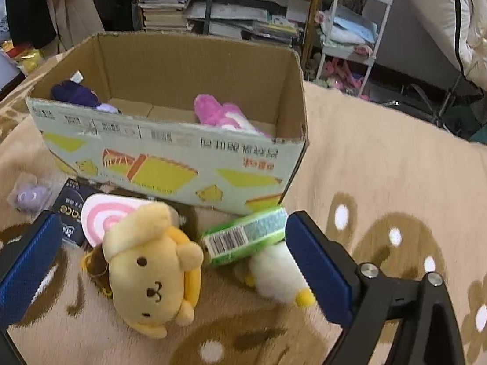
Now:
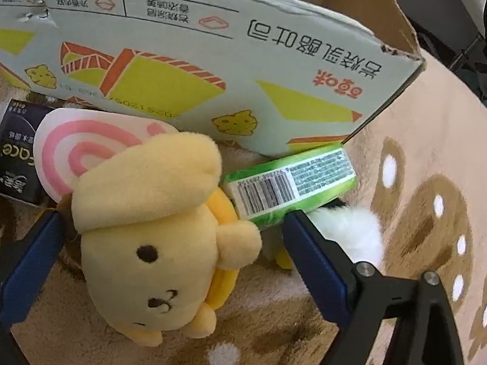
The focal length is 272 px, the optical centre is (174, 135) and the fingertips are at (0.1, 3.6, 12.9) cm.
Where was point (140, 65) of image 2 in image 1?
[149, 163]
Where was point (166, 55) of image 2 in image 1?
[163, 157]
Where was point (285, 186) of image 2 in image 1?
[239, 237]
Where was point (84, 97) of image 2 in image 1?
[116, 181]
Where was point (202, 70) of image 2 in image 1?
[184, 164]
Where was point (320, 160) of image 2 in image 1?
[265, 218]
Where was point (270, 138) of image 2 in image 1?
[232, 201]
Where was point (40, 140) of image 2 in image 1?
[86, 211]
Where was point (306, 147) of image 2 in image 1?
[257, 208]
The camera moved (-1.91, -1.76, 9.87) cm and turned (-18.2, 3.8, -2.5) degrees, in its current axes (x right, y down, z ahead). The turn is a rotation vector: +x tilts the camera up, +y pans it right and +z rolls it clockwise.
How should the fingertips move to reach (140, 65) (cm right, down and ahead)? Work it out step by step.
In image 1: (149, 163)
Lens distortion: small
Corrected for the turn = (149, 163) rotated by (18.2, -3.8, 2.5) degrees = (131, 74)
Parallax in x = 131 - 140 = -9 px, too small to triangulate
Depth ≈ 12.6 cm
Right of the camera = (x - centre x) * depth / focal length = (140 - 174) * 12.6 / 272 = -1.6 cm
Down from the camera = (y - centre y) * depth / focal length = (65 - 135) * 12.6 / 272 = -3.2 cm
Offset = (right, down, depth) - fingertips = (-1.6, -3.2, 12.6) - (0.1, 3.6, 12.9) = (-1.7, -6.8, -0.3) cm
Is that point where the fingertips would close? no
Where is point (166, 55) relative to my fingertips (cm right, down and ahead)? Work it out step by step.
In image 1: (163, 157)
Lens distortion: small
Corrected for the turn = (163, 157) rotated by (18.2, -3.8, 2.5) degrees = (145, 68)
Parallax in x = 145 - 166 = -21 px
Pixels from centre = 145 - 174 = -29 px
Depth = (focal length * move right - pixels from centre * move ahead) / parallax = (272 * (-1.91) - (-29) * 9.87) / (-21) = (-519.52 - (-286.23)) / (-21) = -233.29 / (-21) = 11.1 cm
Right of the camera ≈ -0.4 cm
Down from the camera ≈ -3.4 cm
Offset = (right, down, depth) - fingertips = (-0.4, -3.4, 11.1) - (0.1, 3.6, 12.9) = (-0.5, -7.0, -1.8) cm
Is that point where the fingertips would close? no
